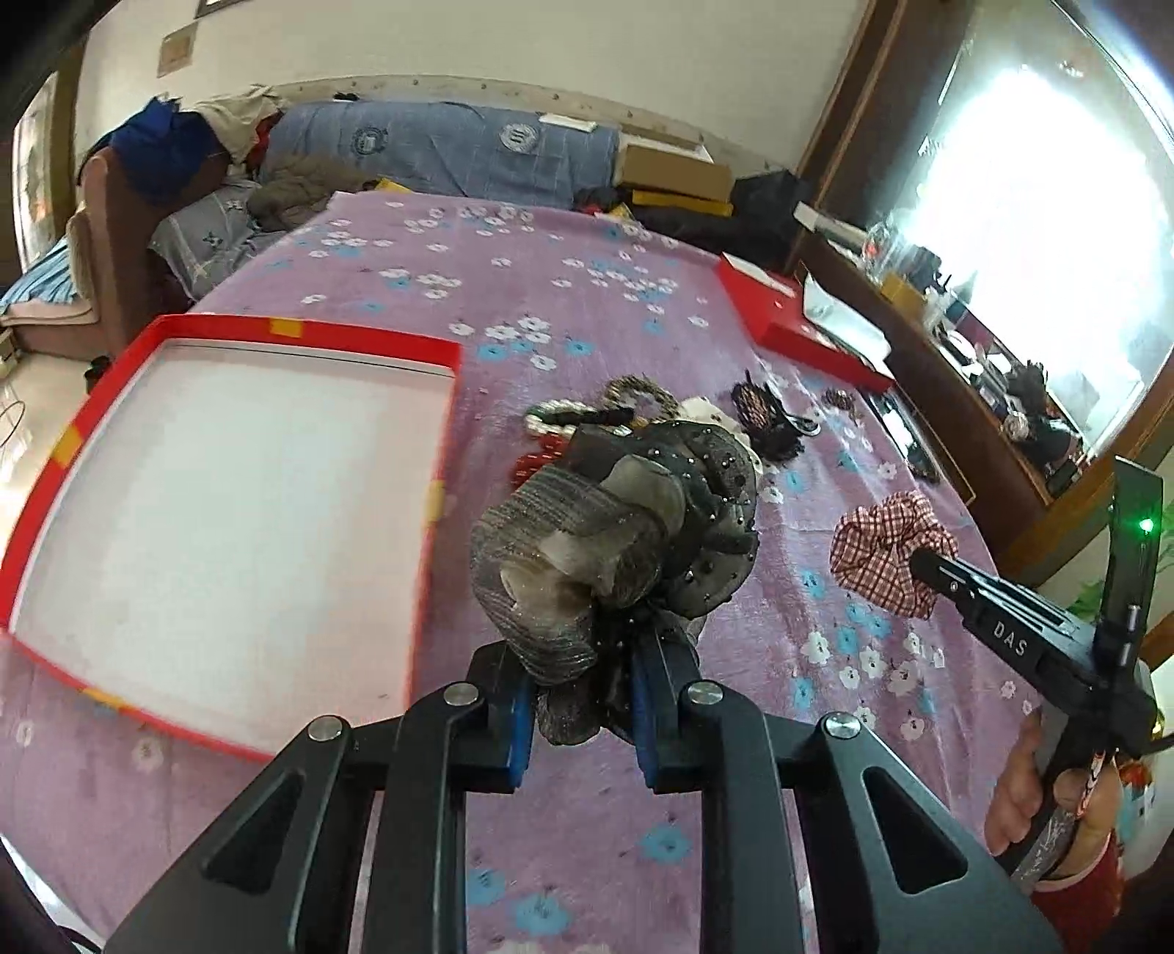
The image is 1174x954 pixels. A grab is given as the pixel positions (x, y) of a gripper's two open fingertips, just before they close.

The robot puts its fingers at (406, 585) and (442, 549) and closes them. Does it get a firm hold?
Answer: No

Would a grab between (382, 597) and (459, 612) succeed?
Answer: Yes

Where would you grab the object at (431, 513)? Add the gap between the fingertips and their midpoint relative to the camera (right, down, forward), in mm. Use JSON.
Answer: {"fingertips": [[398, 563], [452, 570]], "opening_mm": 26, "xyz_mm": [-74, 36, 200]}

